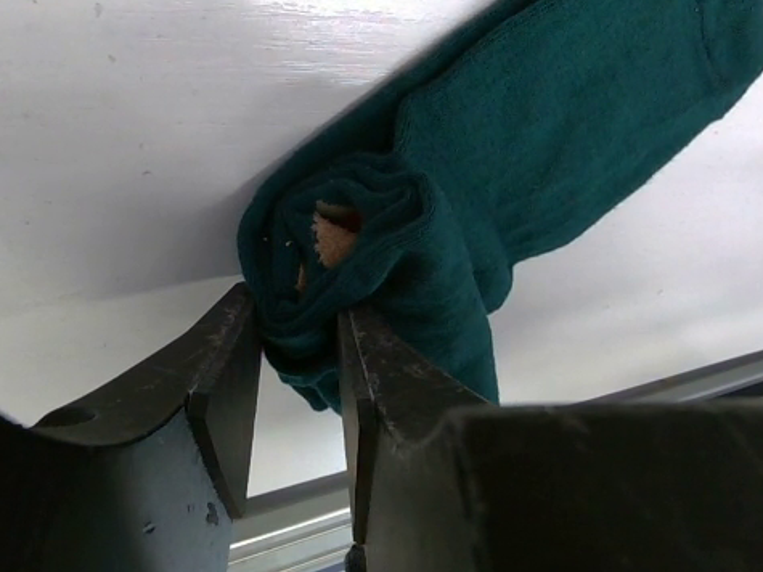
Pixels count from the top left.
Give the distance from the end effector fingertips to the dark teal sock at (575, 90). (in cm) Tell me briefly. Roughly 8.3 cm.
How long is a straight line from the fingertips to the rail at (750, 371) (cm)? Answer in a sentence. It's 35.2 cm.
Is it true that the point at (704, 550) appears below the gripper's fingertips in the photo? Yes.
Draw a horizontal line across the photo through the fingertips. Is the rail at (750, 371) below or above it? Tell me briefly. The rail at (750, 371) appears below the fingertips in the photo.
